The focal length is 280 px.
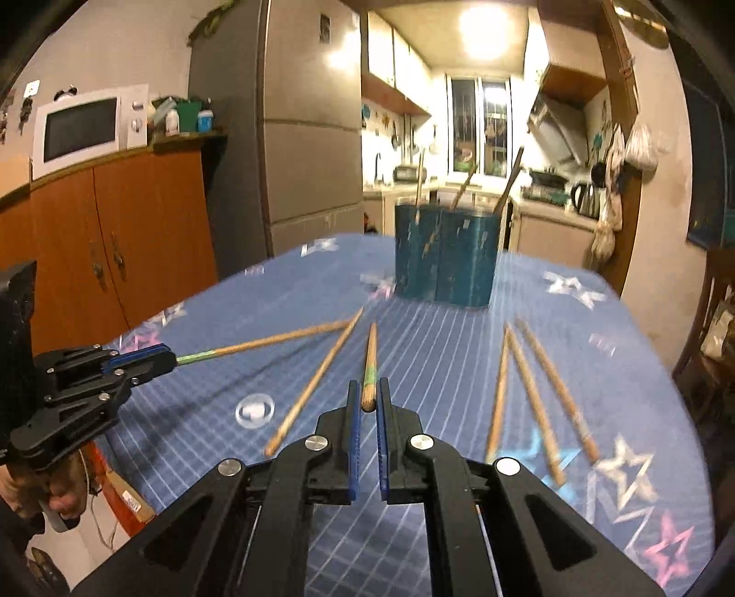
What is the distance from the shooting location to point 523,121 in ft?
7.646

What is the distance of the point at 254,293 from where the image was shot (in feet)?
1.501

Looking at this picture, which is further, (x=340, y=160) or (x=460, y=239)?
(x=340, y=160)

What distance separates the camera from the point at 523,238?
1.332 m

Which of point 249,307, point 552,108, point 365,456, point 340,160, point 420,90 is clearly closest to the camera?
point 365,456

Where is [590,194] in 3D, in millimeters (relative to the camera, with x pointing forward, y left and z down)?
(1119, -1270, -674)

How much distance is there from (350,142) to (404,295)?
96.5 centimetres

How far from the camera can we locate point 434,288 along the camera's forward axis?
389 millimetres

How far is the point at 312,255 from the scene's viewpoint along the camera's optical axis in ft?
2.098

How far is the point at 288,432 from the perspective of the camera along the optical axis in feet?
0.673

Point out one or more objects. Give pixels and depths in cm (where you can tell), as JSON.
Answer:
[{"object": "fridge", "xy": [312, 137], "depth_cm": 86.6}, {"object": "orange cabinet", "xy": [123, 247]}, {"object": "teal utensil holder", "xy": [445, 256], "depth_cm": 36.1}, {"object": "microwave", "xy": [87, 128]}]

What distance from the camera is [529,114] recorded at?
186.8 cm

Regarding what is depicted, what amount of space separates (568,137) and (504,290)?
1.893 meters

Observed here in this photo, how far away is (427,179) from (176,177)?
2.861 meters

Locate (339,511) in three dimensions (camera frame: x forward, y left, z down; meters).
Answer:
(0.146, 0.017, 0.125)

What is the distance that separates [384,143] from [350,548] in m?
3.163

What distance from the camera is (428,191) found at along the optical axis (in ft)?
8.142

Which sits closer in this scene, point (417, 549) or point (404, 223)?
point (417, 549)
